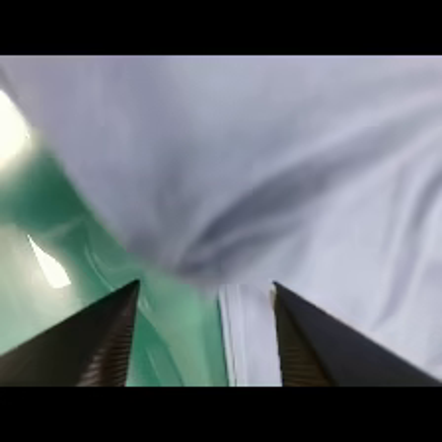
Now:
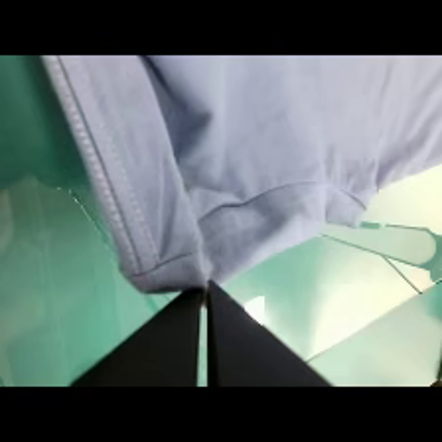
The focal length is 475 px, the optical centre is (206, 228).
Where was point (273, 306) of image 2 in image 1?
out of view
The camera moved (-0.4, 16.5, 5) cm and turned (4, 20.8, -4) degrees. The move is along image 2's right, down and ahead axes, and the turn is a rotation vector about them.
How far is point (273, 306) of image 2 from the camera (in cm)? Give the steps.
In image 1: out of view, so can't triangulate
Depth ≈ 37.9 cm
